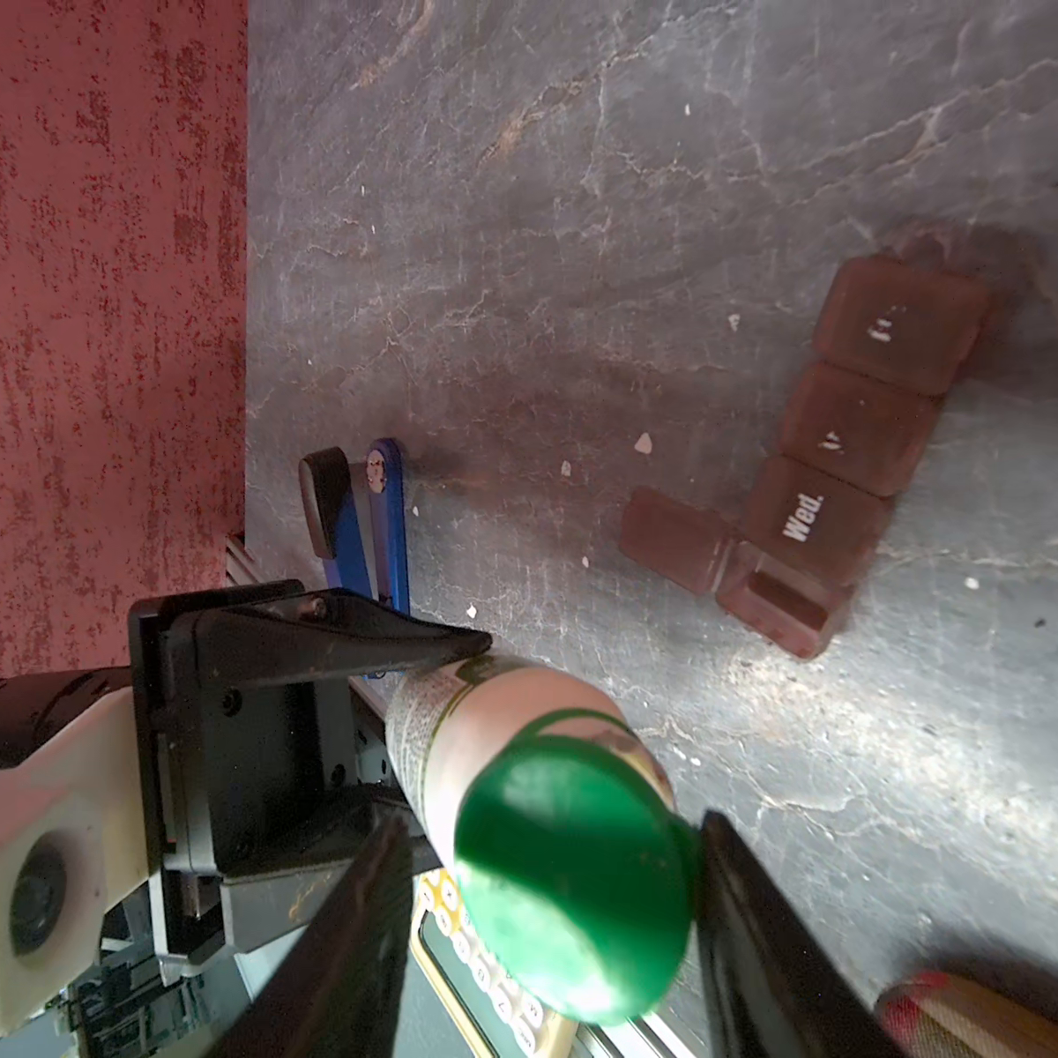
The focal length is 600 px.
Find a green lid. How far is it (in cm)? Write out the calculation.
Pixel: (573, 850)
Edges: (498, 958), (659, 797)
Apparent span = √((659 - 498)² + (958 - 797)²) = 228 px
Physical span ≈ 3.6 cm
Distance = focal length × physical span / apparent span = 600 × 3.6 / 228 = 9.5 cm
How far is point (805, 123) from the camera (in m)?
0.199
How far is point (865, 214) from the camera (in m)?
0.188
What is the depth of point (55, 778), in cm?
13.6
